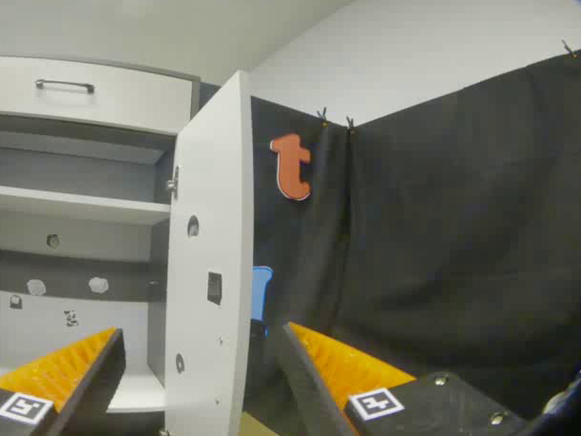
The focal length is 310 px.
Next: the spot at pixel (92, 92) or the spot at pixel (244, 425), which is closer to the camera? spot at pixel (92, 92)
Compute the depth of the spot at pixel (96, 340) in camera coordinates. Answer in millimeters. Leave out the unit. 109
From this vantage point, how far off is the spot at pixel (98, 63) (millimeters)? Leave out the unit. 435
What's nearer the camera in this picture, the spot at pixel (75, 389) or the spot at pixel (288, 409)? spot at pixel (75, 389)
Work out how far the spot at pixel (391, 99) is from the camera's viewpoint. Answer in millimeters. Leave out the unit. 1399
